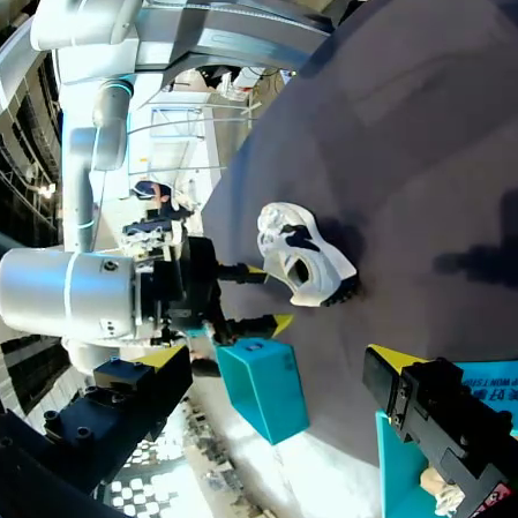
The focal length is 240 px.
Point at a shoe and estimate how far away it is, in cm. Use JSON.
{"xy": [320, 277], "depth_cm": 40.3}
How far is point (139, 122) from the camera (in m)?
2.739
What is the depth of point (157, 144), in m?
3.328
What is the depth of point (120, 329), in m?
0.204
